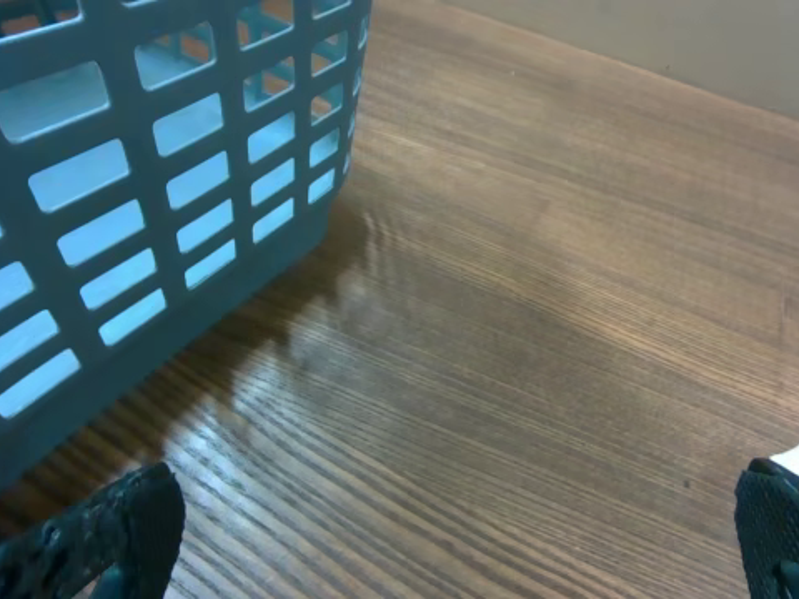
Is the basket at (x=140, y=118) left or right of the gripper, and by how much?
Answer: 91 mm left
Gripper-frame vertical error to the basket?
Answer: 52 mm up
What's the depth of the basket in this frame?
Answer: 152 mm
